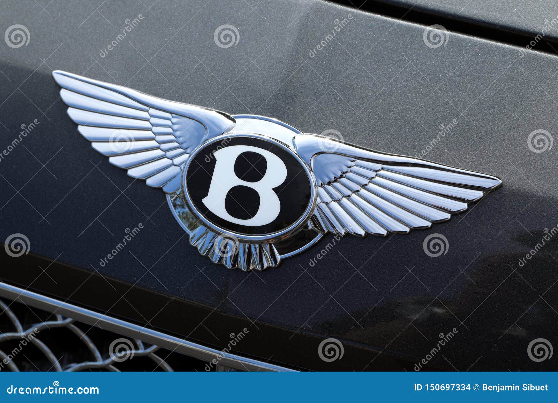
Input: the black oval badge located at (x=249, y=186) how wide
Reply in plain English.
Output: The physical width of the black oval badge located at (x=249, y=186) comes out to 6.3 cm.
